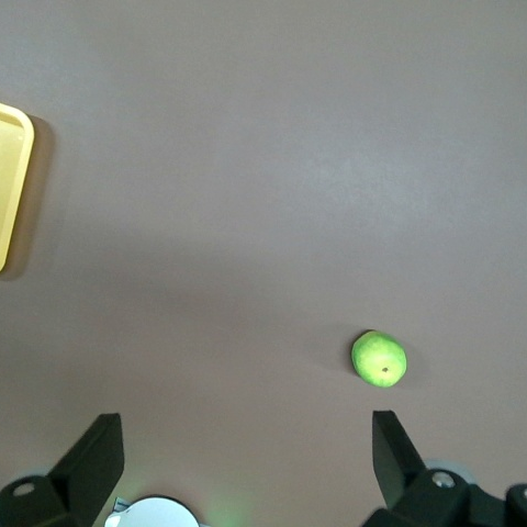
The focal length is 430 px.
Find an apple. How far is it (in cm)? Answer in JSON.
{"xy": [380, 358], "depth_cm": 60.8}
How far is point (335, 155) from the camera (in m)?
0.64
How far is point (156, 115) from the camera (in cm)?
64.2
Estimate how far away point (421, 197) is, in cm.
63.9
